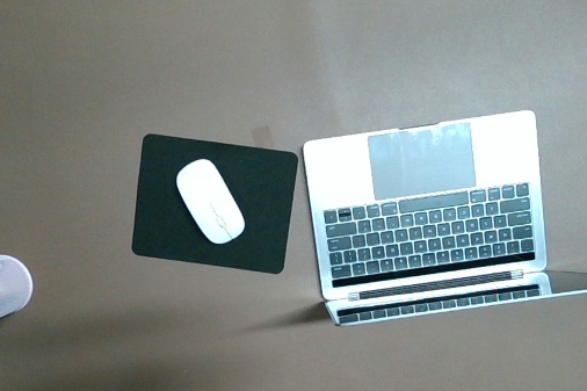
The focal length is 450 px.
<question>Suppose a robot must pull the laptop, not push it, so it lines up with the image centre. Which side of the laptop should the gripper hold, right or left?</question>
<answer>left</answer>
<question>In standard image coordinates, is the x value of the keyboard seen at <471, 229> greater than half the image width?</question>
<answer>yes</answer>
